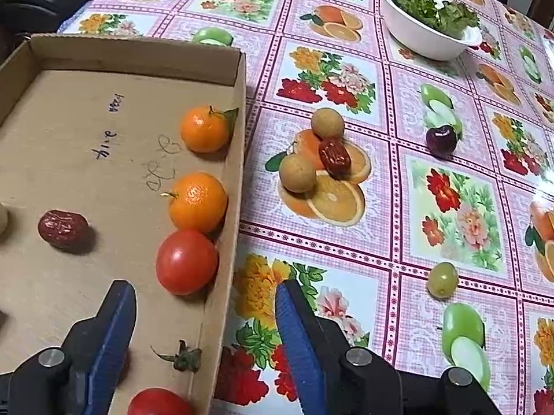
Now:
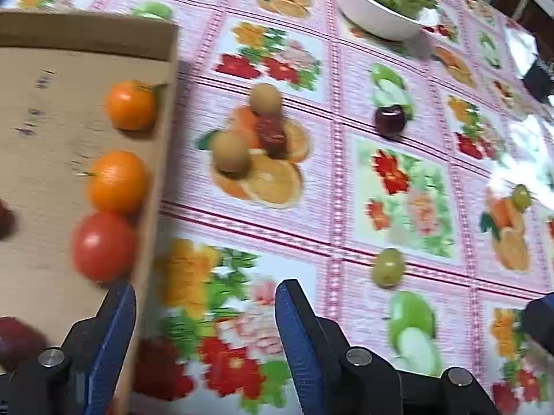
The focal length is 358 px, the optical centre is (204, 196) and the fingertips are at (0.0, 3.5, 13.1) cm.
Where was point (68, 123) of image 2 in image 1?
[141, 145]
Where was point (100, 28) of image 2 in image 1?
[168, 54]
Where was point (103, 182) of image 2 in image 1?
[185, 202]
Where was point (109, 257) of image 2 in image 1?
[191, 273]
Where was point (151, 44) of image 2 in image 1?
[218, 70]
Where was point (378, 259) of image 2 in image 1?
[433, 273]
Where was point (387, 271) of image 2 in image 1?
[441, 284]
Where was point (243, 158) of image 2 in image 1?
[310, 179]
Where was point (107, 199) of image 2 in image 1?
[188, 218]
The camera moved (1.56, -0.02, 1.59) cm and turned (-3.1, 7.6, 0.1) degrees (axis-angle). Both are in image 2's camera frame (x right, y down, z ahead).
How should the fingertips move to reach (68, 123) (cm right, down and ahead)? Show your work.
Same point in image 1: (141, 145)
Lens distortion: too large to triangulate
Estimated depth ≈ 22.9 cm
Right of the camera ≈ -9.3 cm
Down from the camera ≈ -5.0 cm
Offset = (right, down, depth) − fingertips = (-9.3, -5.0, 22.9) − (0.0, 3.5, 13.1) = (-9.3, -8.5, 9.8) cm
Would closing now pinch that exact spot? no
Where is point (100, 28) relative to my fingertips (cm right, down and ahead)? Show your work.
Same point in image 1: (168, 54)
Lens distortion: too large to triangulate
Estimated depth ≈ 26.0 cm
Right of the camera ≈ -8.5 cm
Down from the camera ≈ -13.8 cm
Offset = (right, down, depth) − fingertips = (-8.5, -13.8, 26.0) − (0.0, 3.5, 13.1) = (-8.5, -17.3, 12.9) cm
Would closing now pinch that exact spot? no
